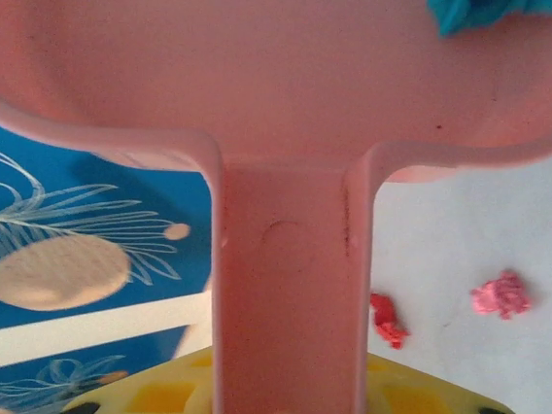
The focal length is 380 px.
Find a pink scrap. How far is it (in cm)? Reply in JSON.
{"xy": [503, 295], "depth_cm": 36.1}
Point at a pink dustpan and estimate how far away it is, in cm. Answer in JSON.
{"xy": [300, 99], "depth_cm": 9.9}
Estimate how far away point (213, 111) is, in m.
0.10
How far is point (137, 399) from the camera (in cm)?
6.3
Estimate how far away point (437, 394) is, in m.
0.07
